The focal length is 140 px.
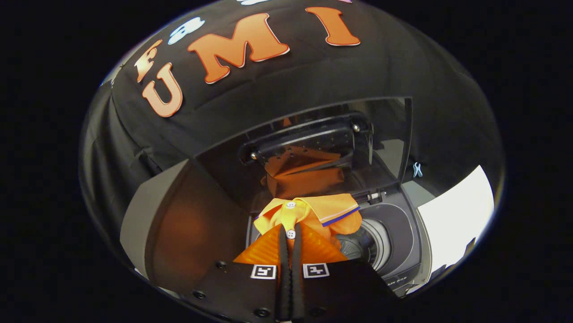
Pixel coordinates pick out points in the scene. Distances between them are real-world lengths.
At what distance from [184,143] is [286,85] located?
26.94 inches

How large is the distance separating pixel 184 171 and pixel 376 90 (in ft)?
2.68

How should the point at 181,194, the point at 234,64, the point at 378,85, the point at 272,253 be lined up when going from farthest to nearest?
the point at 378,85
the point at 234,64
the point at 181,194
the point at 272,253

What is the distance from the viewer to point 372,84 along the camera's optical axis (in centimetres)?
49.7

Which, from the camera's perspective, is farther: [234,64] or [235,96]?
[235,96]

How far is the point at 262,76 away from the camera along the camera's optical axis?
1.582 ft

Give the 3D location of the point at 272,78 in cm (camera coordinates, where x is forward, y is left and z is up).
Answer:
(49.3, 7.3, 40.3)

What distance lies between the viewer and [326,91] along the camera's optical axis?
539 mm

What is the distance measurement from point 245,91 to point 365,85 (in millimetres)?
544

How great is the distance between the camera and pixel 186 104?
1.701 feet

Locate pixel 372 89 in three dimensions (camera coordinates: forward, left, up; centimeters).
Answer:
(51.7, -39.2, 41.0)

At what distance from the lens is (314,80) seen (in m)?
0.50

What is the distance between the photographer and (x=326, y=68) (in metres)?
0.46

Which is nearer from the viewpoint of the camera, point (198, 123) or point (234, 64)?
point (234, 64)

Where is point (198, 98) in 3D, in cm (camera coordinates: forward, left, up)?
(51.1, 43.6, 35.7)

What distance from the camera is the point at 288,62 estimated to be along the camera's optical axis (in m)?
0.44

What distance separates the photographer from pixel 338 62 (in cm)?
43.3

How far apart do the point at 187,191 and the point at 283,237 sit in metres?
0.23

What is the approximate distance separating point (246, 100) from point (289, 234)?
620mm

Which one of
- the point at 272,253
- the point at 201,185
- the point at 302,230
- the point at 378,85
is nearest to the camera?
the point at 272,253

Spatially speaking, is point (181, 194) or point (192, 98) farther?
point (192, 98)

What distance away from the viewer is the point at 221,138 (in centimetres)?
68.5

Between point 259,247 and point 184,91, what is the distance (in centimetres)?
78.6
